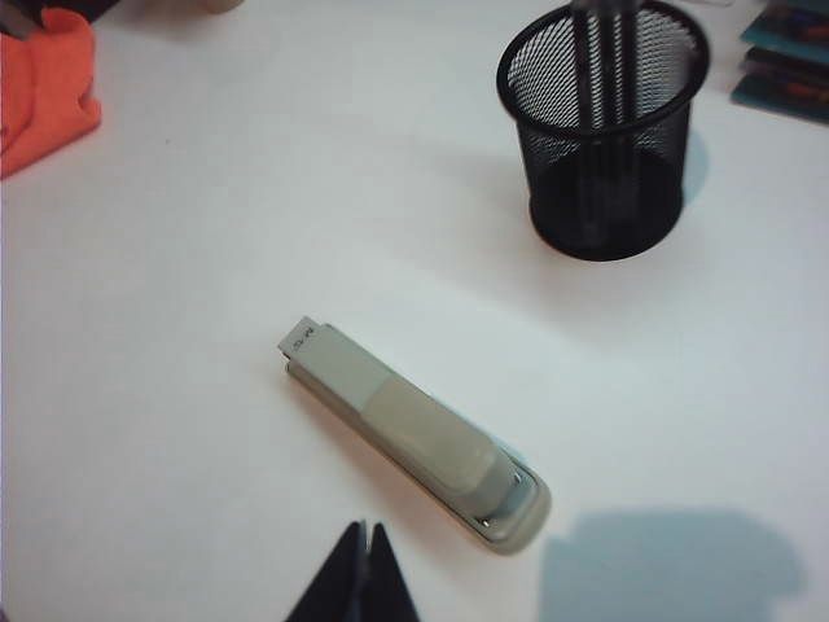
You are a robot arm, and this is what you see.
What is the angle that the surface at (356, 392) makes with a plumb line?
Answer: 77°.
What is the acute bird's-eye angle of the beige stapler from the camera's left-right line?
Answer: 41°.
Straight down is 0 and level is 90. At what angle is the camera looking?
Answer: 35°.
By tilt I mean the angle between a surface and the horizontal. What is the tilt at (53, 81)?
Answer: 8°.
